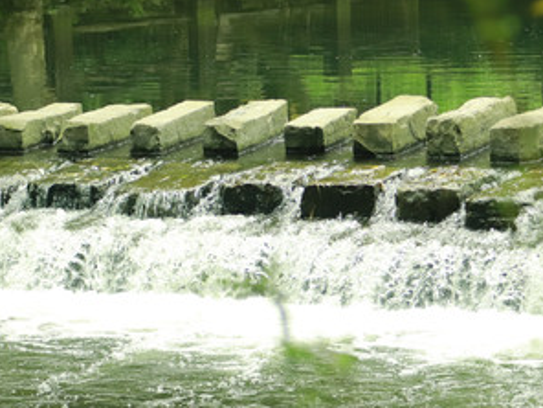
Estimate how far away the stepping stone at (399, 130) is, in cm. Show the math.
Endpoints: (353, 146), (437, 107)
Real size ≈ 40.7 cm
Size in the image = √((437 − 353)² + (146 − 107)²) = 93 px
Focal length ≈ 3430 px
Distance from the camera = focal length × real size / size in the image = 3430 × 40.7 / 93 = 1501.1 cm
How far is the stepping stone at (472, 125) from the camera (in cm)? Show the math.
Endpoints: (426, 148), (516, 105)
Real size ≈ 43.5 cm
Size in the image = √((516 − 426)² + (148 − 105)²) = 100 px
Distance from the camera = focal length × real size / size in the image = 3430 × 43.5 / 100 = 1492.0 cm
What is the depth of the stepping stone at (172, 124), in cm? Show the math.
Endpoints: (130, 145), (214, 111)
Real size ≈ 42.2 cm
Size in the image = √((214 − 130)² + (145 − 111)²) = 91 px
Distance from the camera = focal length × real size / size in the image = 3430 × 42.2 / 91 = 1590.6 cm
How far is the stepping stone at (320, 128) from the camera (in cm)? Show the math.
Endpoints: (282, 135), (357, 116)
Real size ≈ 34.3 cm
Size in the image = √((357 − 282)² + (135 − 116)²) = 77 px
Distance from the camera = focal length × real size / size in the image = 3430 × 34.3 / 77 = 1527.9 cm
